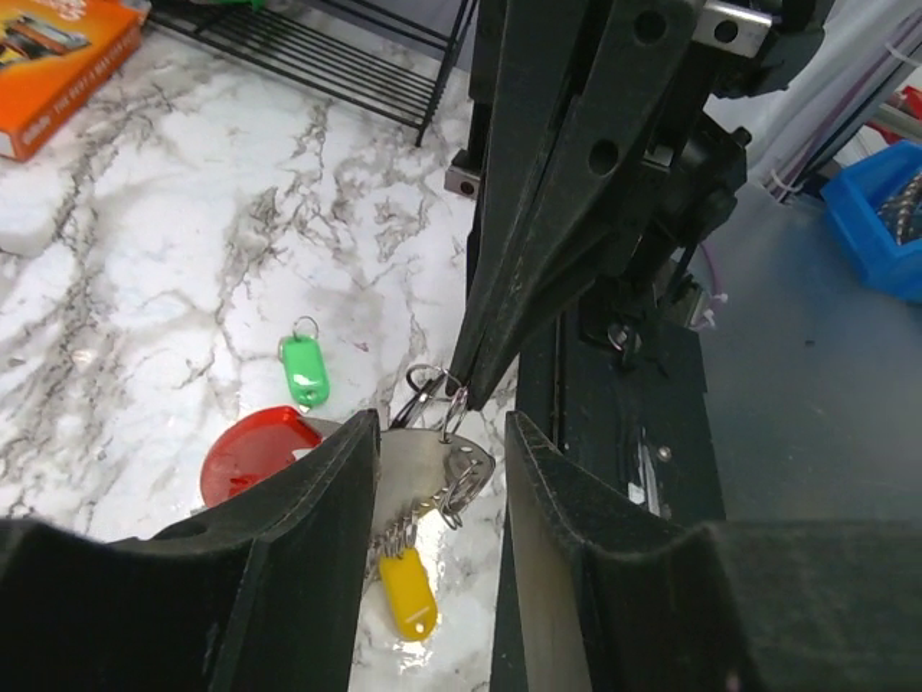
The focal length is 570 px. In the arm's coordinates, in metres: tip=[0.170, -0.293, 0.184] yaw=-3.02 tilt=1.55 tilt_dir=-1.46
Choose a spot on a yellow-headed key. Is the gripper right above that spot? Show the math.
Yellow-headed key: pixel (405, 580)
Where the gripper would land: (341, 599)
Error right in the image ≈ 0.027 m
Error up in the image ≈ 0.006 m
Image right, in the arm's axes = (cos(yaw), sin(yaw)) = (cos(-3.02), sin(-3.02)) = (-0.993, -0.121)
Image up, in the arm's axes = (-sin(yaw), cos(yaw)) = (0.121, -0.993)
Move = error right · image right + error up · image up = 0.027 · (-0.993, -0.121) + 0.006 · (0.121, -0.993) = (-0.026, -0.009) m
Target = tip + move = (0.170, -0.293) + (-0.026, -0.009) = (0.144, -0.302) m
Length of the move = √((-0.026)² + (-0.009)²) = 0.028 m
Lined up (within 0.02 m)? 0.028 ≥ 0.02, so no
